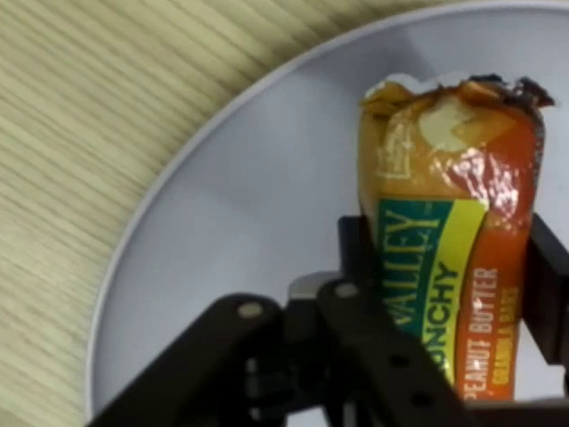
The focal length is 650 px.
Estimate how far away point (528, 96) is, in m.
0.15
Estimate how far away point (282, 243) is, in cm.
21.3
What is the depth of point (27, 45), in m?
0.19
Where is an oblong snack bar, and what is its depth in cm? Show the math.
Location: (448, 138)
Edges: (369, 222), (525, 243)
Span in pixels = √((525 − 369)² + (243 − 222)²) = 157 px
True span ≈ 3.5 cm
Depth = focal length × true span ÷ span in pixels = 650 × 3.5 ÷ 157 = 14.5 cm
